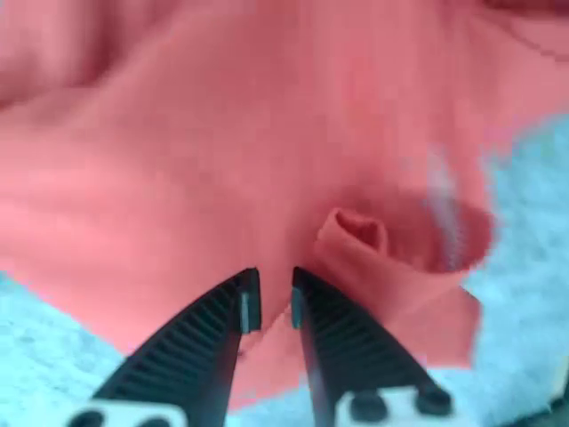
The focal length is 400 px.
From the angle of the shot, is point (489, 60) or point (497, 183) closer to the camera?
point (489, 60)

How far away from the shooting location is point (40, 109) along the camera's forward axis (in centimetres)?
12.4

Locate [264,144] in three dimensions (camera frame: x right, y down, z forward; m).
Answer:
(-0.006, -0.023, 0.132)

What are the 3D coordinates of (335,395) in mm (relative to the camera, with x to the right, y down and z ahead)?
(11, 36, 81)

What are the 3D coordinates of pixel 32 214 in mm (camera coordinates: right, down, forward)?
(-88, 0, 142)

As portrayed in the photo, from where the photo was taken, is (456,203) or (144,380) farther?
(456,203)

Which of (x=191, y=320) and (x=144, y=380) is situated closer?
(x=144, y=380)

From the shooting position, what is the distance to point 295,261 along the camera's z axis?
0.480 feet

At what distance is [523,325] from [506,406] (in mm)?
67

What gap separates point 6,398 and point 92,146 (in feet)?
0.525

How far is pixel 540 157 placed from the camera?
0.139 metres

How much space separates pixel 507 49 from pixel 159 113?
10.6 cm

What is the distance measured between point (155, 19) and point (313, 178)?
0.068 metres

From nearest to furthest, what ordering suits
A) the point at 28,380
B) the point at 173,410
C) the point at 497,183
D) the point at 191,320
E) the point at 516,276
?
1. the point at 173,410
2. the point at 191,320
3. the point at 497,183
4. the point at 516,276
5. the point at 28,380

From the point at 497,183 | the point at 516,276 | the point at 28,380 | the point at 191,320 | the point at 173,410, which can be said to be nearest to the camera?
the point at 173,410

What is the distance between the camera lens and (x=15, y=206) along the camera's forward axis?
0.460ft

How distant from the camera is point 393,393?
7.6 cm

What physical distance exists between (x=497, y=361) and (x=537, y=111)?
130 millimetres

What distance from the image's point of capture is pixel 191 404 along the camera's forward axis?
8.0 cm

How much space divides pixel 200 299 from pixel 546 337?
17.0 centimetres

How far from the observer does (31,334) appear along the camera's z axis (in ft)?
0.586

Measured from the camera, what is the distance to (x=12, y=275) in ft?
0.518

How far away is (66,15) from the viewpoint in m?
0.110
